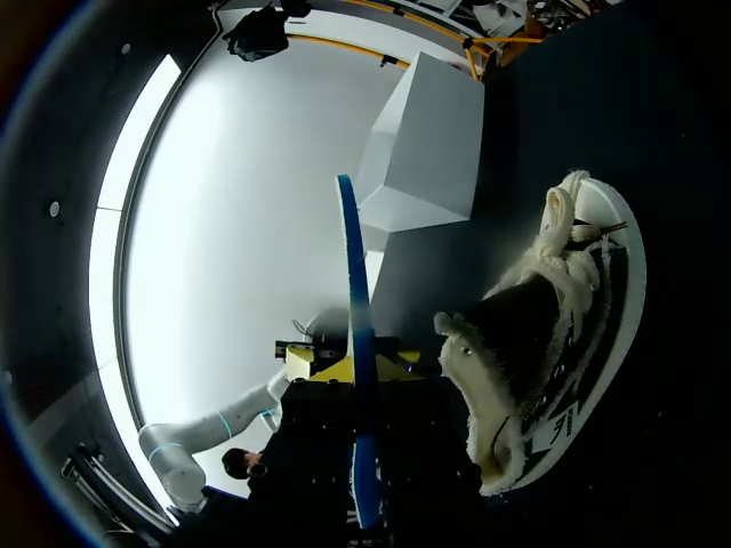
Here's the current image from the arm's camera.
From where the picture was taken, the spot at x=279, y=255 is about 140 centimetres away.
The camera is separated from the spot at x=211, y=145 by 121 centimetres.
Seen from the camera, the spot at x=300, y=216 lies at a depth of 140 centimetres.
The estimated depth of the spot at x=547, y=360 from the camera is 8 centimetres.
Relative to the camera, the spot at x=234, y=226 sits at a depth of 132 centimetres.
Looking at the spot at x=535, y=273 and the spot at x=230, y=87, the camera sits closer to the spot at x=535, y=273.
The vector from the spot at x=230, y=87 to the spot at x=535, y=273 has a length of 204 centimetres.
